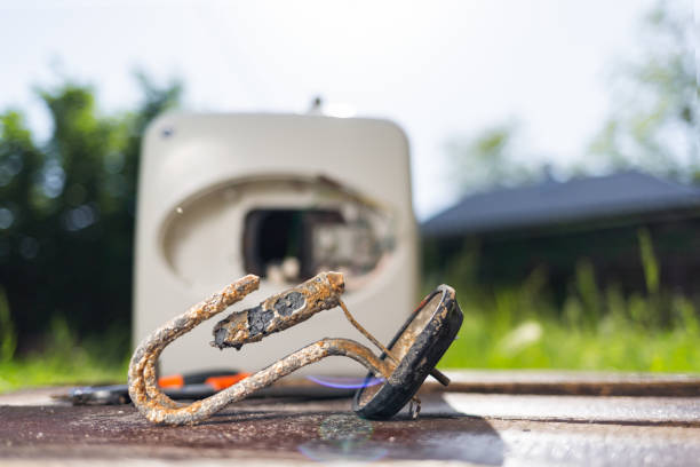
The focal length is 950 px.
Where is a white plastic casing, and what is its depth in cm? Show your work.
Position in the image: (217, 226)
Edge pixels: (137, 248), (410, 200)
Size in the image = sqrt((410 - 137)^2 + (248 - 200)^2) = 277 px
Real size: about 29.4 cm
Distance = focal length * real size / size in the image = 950 * 29.4 / 277 = 100.8 cm
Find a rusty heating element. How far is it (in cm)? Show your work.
Position in the image: (249, 332)
Edge pixels: (128, 378), (352, 318)
Size in the image = sqrt((352 - 128)^2 + (378 - 318)^2) = 232 px
Real size: about 15.0 cm
Distance = focal length * real size / size in the image = 950 * 15.0 / 232 = 61.4 cm
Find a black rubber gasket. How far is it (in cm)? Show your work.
Position in the image: (414, 358)
Edge pixels: (371, 419), (455, 299)
Size in the image = sqrt((455 - 371)^2 + (419 - 299)^2) = 146 px
Real size: about 9.2 cm
Distance = focal length * real size / size in the image = 950 * 9.2 / 146 = 59.9 cm
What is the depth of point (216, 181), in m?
0.995
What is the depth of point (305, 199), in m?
1.044
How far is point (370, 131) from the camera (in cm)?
102.6
